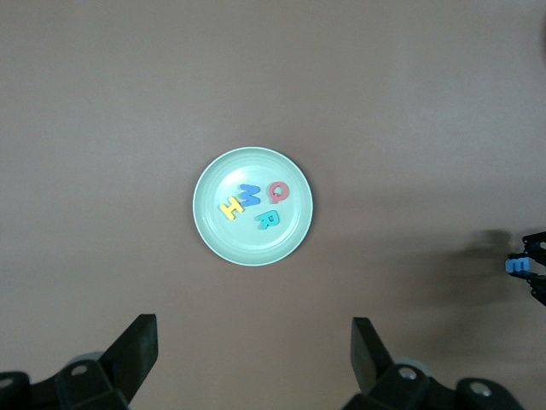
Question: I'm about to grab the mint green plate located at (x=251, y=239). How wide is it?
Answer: 7.9 in.

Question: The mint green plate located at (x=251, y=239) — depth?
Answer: 22.6 in.

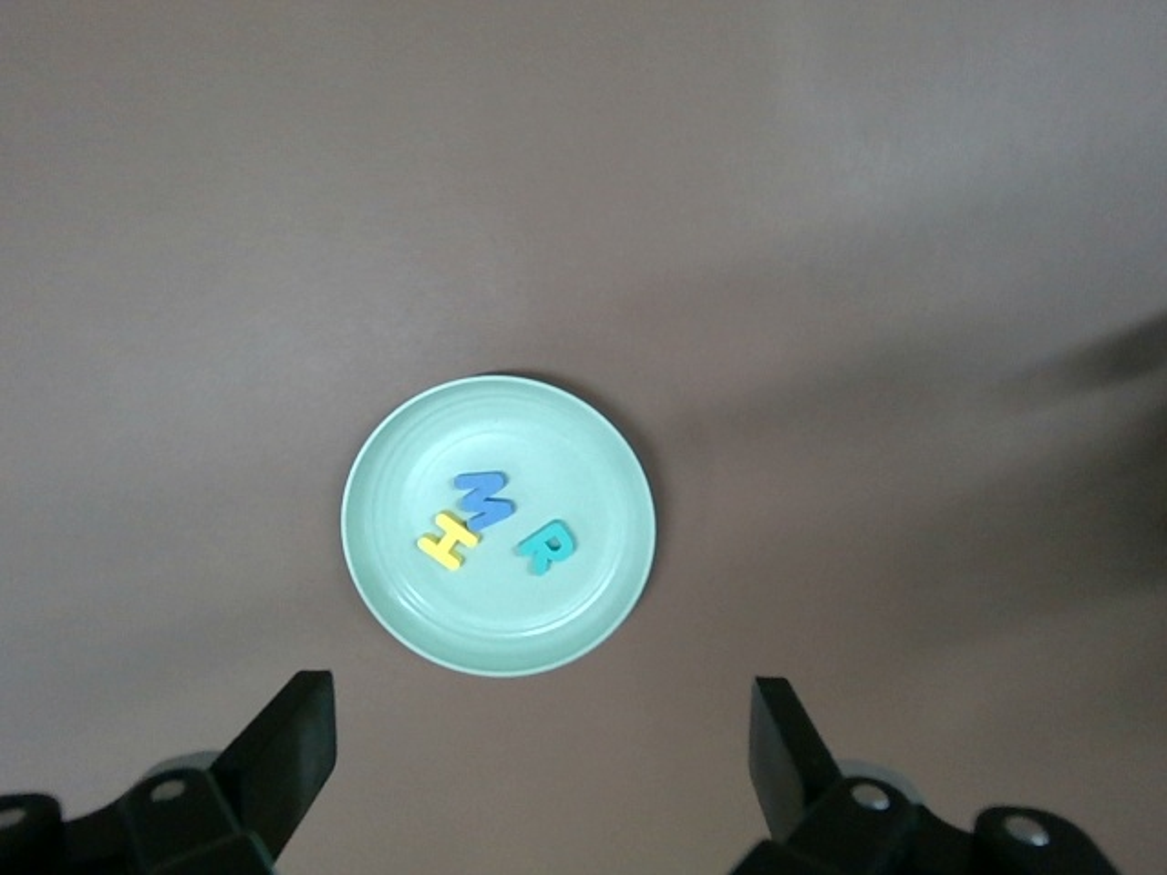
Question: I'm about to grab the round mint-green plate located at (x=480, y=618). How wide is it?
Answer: 7.8 in.

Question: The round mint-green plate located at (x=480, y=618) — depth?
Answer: 18.9 in.

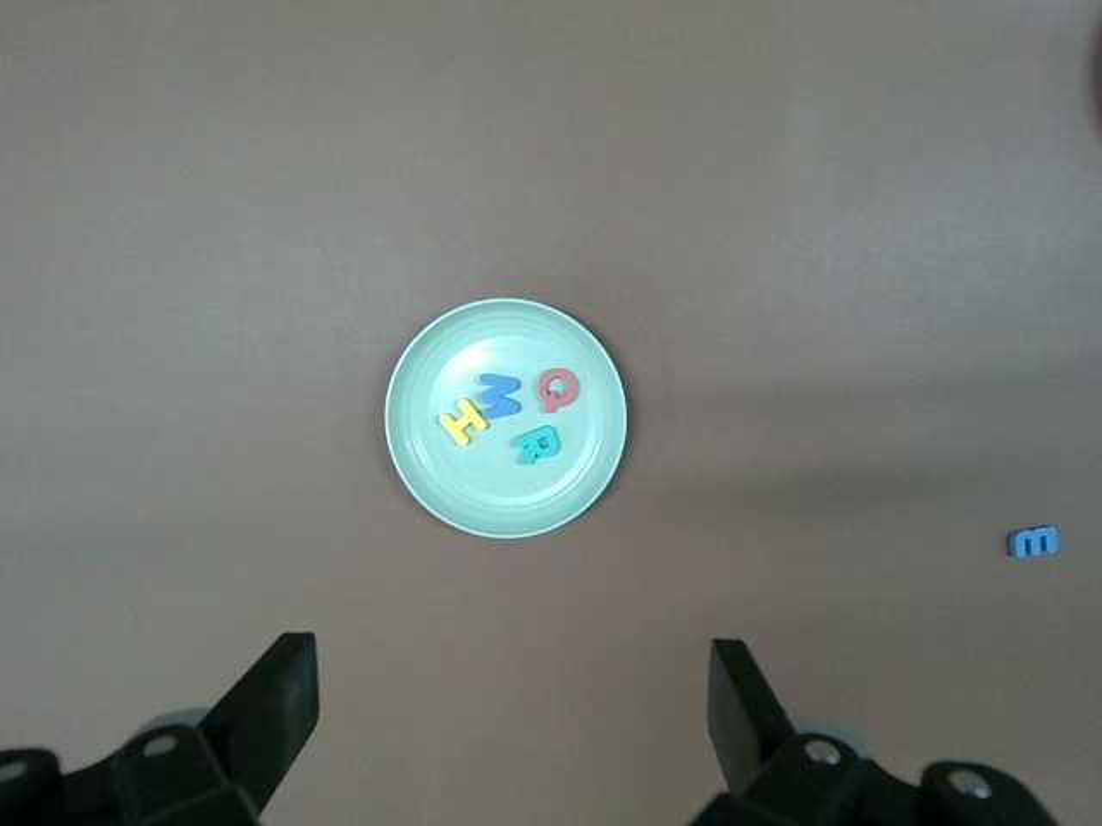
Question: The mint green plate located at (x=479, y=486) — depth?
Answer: 22.6 in.

